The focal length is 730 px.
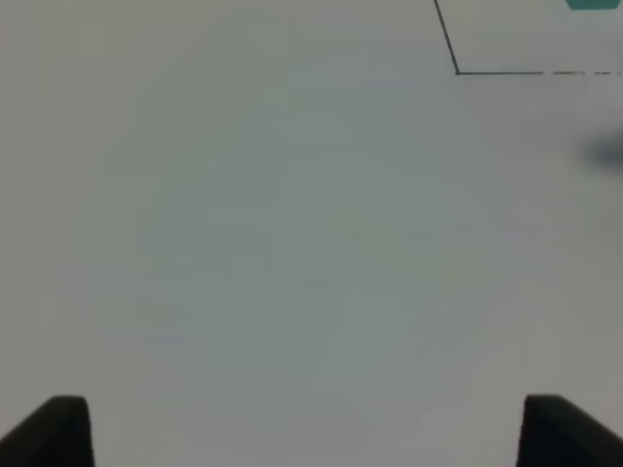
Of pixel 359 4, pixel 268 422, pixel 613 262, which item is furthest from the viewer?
pixel 359 4

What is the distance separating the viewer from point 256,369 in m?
0.327

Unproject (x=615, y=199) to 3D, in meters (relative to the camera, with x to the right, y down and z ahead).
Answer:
(0.166, -0.018, 0.409)

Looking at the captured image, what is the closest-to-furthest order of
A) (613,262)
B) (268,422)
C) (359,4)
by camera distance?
(268,422), (613,262), (359,4)

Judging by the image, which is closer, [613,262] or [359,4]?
[613,262]

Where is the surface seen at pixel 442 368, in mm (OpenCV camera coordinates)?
(59, 62, 335)

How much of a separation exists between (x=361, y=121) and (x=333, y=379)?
0.172 m

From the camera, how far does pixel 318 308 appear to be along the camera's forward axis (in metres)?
0.350

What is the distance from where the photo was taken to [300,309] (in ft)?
1.144

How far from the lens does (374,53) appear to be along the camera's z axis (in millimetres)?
477

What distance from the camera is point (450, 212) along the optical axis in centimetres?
39.5

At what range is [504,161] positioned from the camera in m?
0.423

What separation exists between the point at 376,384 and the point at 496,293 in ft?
0.267

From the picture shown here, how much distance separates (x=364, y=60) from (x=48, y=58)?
196 millimetres

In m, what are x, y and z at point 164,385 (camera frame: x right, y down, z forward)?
(-0.064, 0.067, 0.319)

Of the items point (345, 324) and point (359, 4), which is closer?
point (345, 324)

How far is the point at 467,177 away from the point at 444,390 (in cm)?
13.4

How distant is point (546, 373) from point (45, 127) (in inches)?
11.61

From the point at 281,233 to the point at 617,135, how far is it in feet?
0.705

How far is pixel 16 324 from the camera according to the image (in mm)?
332

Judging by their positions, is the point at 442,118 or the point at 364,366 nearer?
the point at 364,366

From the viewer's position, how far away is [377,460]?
1.001 feet

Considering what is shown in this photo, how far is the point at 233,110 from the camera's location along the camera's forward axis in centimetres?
43.4
